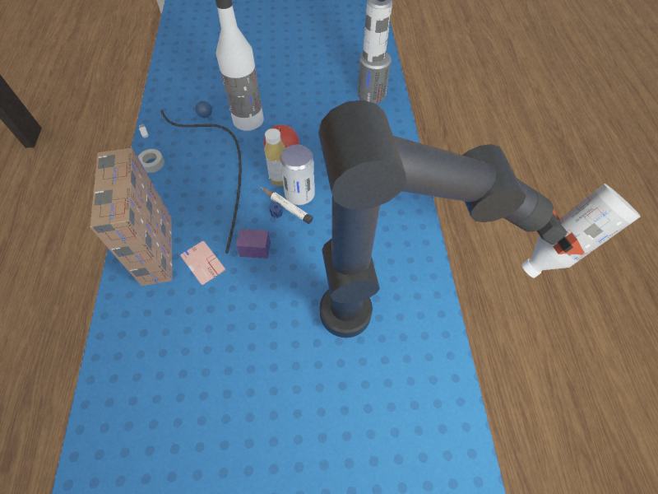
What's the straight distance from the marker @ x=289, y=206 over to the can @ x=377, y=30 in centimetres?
42.9
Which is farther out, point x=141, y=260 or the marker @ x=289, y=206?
marker @ x=289, y=206
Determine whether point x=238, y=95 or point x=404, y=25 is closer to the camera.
point x=238, y=95
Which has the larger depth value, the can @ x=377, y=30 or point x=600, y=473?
point x=600, y=473
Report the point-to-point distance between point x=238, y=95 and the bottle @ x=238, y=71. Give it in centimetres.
6.1
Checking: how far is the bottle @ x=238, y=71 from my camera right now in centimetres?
88.1
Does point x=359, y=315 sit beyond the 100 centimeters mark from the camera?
No.
